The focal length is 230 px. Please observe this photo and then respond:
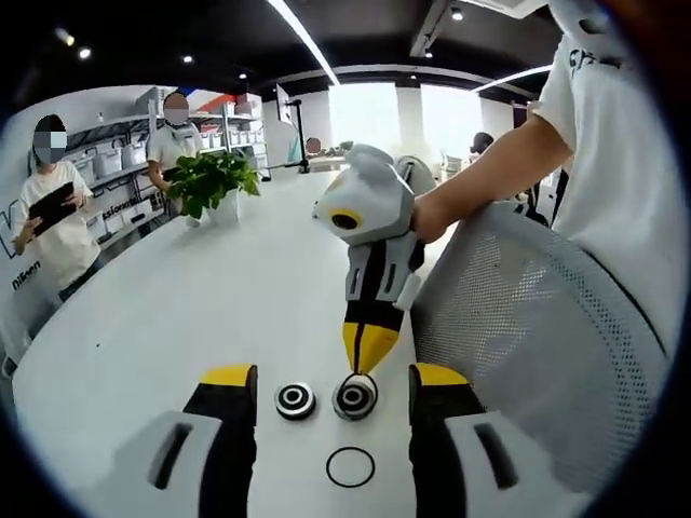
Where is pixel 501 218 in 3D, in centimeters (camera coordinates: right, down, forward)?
(18.8, -5.1, 21.5)

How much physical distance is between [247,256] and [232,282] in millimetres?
115

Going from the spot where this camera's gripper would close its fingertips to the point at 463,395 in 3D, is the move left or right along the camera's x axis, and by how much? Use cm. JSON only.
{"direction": "right", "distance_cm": 4.6}

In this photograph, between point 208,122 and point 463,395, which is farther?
point 208,122

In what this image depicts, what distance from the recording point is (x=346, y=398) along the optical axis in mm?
194

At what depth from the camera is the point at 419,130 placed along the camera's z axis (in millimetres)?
4710

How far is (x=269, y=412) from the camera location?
19.7 cm

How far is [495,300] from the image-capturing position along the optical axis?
0.665ft

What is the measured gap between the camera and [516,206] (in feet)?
0.640

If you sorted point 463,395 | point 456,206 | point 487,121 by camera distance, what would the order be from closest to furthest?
point 463,395 → point 456,206 → point 487,121

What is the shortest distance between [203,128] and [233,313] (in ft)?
12.893

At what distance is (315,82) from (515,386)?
626.4 cm

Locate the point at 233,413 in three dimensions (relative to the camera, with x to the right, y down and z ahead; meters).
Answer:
(-0.038, 0.054, 0.061)

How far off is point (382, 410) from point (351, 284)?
138 millimetres

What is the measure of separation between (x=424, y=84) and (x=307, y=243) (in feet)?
20.022

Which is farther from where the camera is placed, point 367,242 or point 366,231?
point 367,242

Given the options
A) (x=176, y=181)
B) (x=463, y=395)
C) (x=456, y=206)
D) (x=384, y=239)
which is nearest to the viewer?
(x=463, y=395)

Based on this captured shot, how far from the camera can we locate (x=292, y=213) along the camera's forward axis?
0.815 meters

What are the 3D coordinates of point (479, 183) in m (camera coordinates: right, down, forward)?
(0.171, -0.097, 0.231)

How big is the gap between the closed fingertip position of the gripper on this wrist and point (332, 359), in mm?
158

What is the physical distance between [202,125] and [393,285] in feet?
13.468

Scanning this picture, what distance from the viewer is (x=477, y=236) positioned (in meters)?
0.248

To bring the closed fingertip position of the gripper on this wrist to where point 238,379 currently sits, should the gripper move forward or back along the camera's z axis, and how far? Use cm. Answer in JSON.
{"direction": "back", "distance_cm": 3.2}

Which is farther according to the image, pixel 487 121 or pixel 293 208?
pixel 487 121

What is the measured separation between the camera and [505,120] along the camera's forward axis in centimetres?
405.8

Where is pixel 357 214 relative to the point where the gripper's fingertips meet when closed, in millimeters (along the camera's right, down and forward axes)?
(11, -98, 68)

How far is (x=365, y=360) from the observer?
0.591 feet
